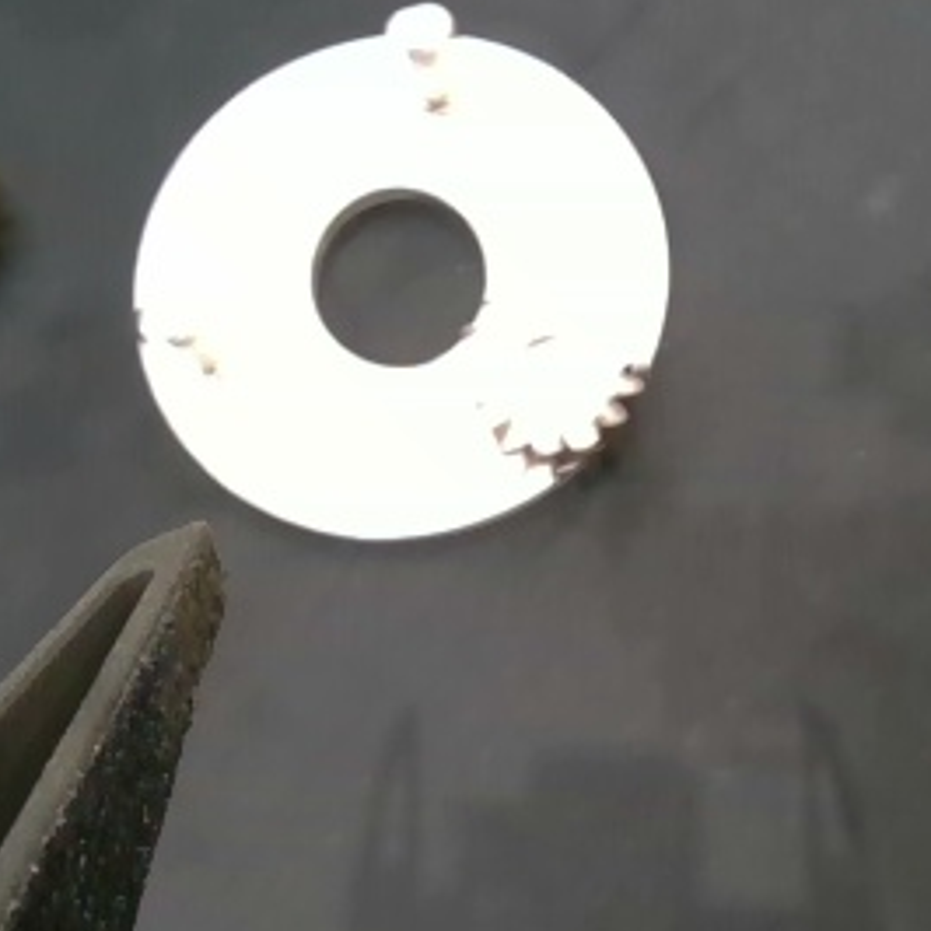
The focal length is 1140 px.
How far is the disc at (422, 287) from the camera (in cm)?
30.2
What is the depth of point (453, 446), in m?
0.292
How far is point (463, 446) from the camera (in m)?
0.292
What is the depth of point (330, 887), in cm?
28.7
